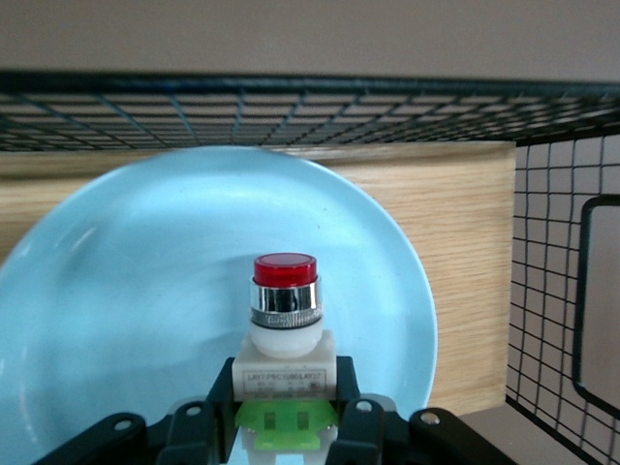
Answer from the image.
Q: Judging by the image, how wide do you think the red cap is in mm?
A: 22 millimetres or so.
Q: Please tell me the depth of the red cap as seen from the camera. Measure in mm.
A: About 134 millimetres.
